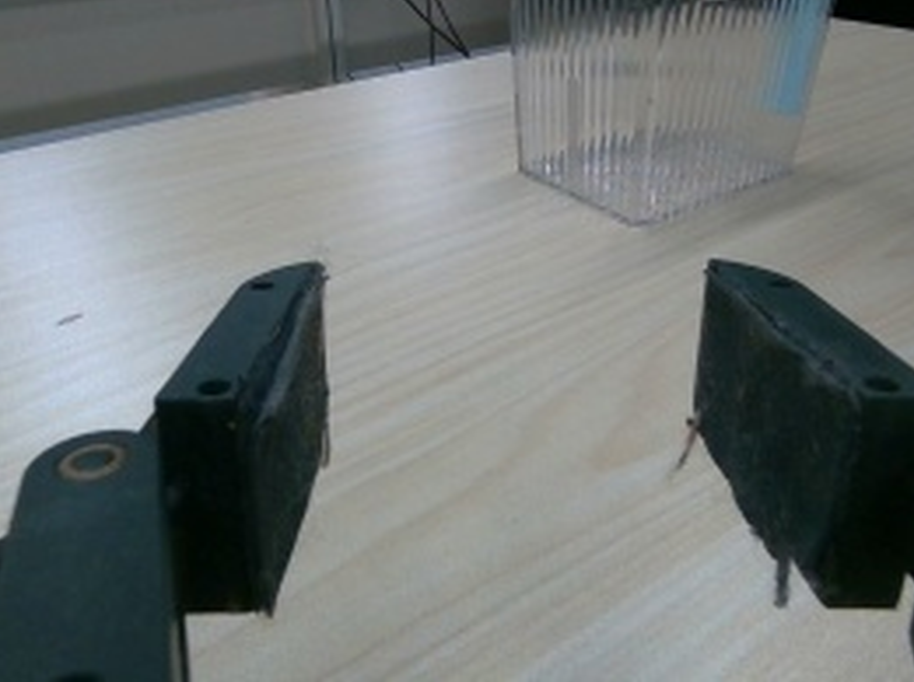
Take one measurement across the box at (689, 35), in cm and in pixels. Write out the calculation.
Physical size ~ 12.4 cm
Endpoints: (514, 45), (825, 28)
Size in the image = sqrt((825 - 514)**2 + (45 - 28)**2) = 311 px
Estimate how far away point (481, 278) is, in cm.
26.7
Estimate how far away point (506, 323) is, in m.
0.241
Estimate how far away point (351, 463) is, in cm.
18.7
